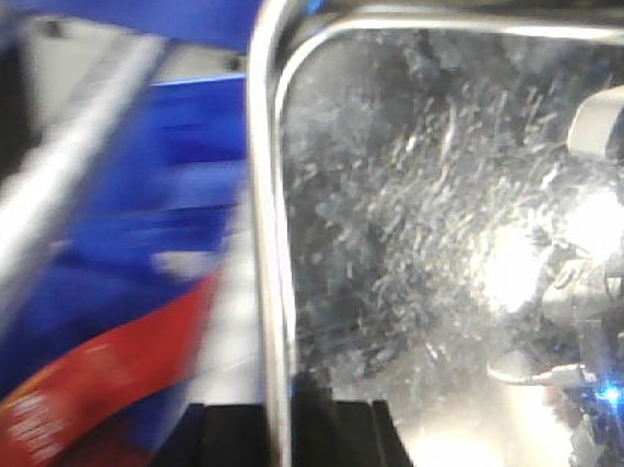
Prompt: Nearer to camera: pixel 345,260, or pixel 109,0?
[A] pixel 109,0 [B] pixel 345,260
Response: B

Prompt: Nearer to camera: pixel 493,29, or pixel 266,394?
[A] pixel 493,29 [B] pixel 266,394
Response: B

Prompt: Pixel 477,117 is how far from the camera?
[A] 20.7 inches [B] 7.2 inches [C] 12.2 inches [D] 4.2 inches
Response: B

Prompt: Distance between pixel 345,260 and pixel 493,29 please
[A] 1.7 inches [B] 2.7 inches
Response: B

Prompt: What distance is pixel 429,464 from the camera at?
[A] 14.4 inches [B] 6.9 inches
Response: B

Prompt: distance from pixel 429,464 to pixel 477,117?
[A] 3.3 inches [B] 6.2 inches
Response: A

Prompt: How far from the camera would you say pixel 370,164 is?
[A] 6.9 inches [B] 4.8 inches
Response: A

